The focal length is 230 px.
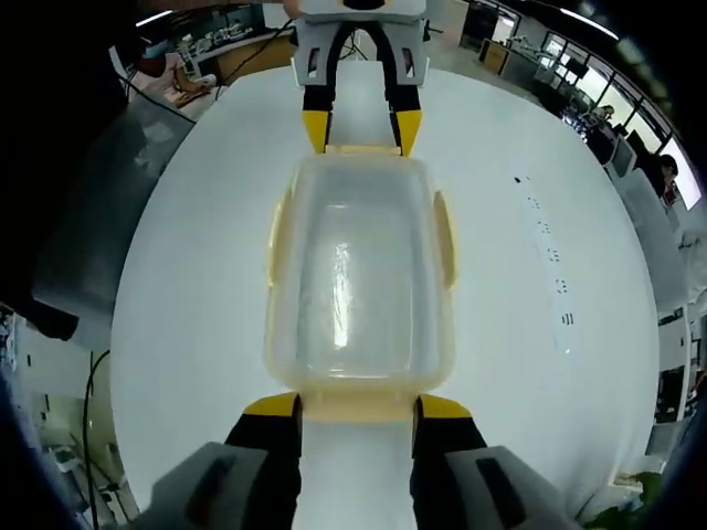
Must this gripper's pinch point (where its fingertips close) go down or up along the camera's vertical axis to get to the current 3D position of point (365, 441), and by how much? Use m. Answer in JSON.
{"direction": "down", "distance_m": 0.076}

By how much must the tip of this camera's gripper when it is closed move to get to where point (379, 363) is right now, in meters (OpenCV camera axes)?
(0.006, 0.003, 0.035)

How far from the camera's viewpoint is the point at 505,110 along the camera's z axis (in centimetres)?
35.8

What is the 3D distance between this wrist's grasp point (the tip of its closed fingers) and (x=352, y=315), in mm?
62

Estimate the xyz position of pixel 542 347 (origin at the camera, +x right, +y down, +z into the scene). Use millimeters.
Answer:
(205, 69, 187)

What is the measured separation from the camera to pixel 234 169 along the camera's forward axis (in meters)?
0.258

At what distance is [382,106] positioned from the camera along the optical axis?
31.1 centimetres

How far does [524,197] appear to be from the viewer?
254 millimetres

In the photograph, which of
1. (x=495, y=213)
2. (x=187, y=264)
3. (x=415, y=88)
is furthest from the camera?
(x=495, y=213)

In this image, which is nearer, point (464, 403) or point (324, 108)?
point (324, 108)

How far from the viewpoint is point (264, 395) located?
6.83 inches

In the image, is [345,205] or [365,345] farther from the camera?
[345,205]

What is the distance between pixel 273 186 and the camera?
245mm

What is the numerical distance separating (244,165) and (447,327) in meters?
0.314

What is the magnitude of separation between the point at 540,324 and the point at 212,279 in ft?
1.162

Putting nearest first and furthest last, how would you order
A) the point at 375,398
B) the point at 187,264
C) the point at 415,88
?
the point at 375,398, the point at 415,88, the point at 187,264

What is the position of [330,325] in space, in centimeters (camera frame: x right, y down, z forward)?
(-1.9, 3.2, 17.7)

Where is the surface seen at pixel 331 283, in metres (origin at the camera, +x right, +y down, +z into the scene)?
(-0.019, -0.001, 0.190)

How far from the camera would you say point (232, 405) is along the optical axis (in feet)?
0.550

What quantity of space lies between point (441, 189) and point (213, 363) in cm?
30.7

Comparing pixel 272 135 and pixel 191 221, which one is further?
pixel 272 135

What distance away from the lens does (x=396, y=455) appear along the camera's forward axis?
15.8 cm

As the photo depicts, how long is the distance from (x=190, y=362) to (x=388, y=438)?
19.7 cm

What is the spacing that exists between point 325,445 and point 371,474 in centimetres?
4.9

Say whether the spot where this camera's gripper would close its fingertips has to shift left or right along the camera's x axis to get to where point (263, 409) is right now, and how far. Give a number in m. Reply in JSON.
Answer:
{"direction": "left", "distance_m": 0.051}

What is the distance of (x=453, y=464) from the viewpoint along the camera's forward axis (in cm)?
5.0

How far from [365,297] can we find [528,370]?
0.618 ft
